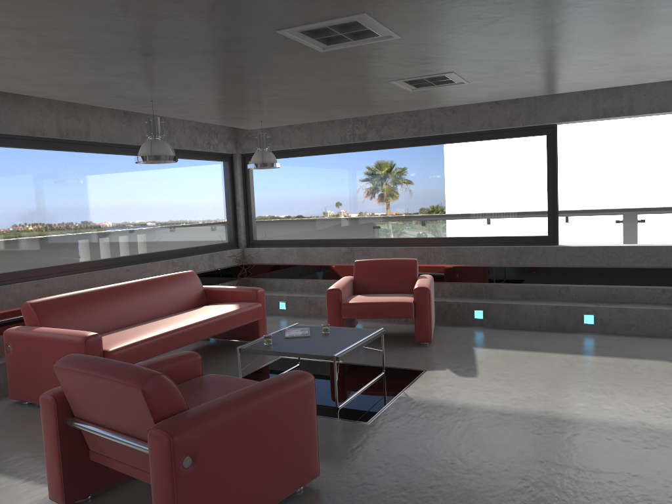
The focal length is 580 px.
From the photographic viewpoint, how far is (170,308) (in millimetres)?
6513

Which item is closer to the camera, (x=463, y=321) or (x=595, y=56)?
(x=595, y=56)

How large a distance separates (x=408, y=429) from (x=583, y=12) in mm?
2894

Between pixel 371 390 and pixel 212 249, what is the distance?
4461 millimetres

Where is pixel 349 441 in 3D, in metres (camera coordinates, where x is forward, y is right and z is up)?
(3.98, 0.09, -1.30)

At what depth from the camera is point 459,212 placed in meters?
7.85

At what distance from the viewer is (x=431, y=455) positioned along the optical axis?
3.71 metres

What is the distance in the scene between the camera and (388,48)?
388 centimetres

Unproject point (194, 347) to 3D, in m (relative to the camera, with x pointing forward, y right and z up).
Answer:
(6.88, -1.67, -1.13)

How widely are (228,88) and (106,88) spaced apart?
38.3 inches

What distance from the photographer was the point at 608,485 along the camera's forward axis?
3233 millimetres

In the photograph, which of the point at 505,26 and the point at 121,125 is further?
the point at 121,125

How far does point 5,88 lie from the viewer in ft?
15.0

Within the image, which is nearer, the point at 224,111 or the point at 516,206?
the point at 224,111

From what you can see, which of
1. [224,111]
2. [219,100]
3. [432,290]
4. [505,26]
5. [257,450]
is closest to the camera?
[257,450]

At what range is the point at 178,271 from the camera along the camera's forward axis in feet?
26.0

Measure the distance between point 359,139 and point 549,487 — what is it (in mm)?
5800

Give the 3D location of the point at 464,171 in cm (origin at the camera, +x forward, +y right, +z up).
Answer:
(776, 172, 107)

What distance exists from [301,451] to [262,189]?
640cm

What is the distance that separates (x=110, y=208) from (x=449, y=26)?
199 inches

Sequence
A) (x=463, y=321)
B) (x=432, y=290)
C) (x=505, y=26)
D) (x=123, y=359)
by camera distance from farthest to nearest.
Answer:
(x=463, y=321) → (x=432, y=290) → (x=123, y=359) → (x=505, y=26)

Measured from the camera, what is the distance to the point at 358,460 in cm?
369

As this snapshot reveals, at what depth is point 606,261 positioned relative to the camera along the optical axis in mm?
6927
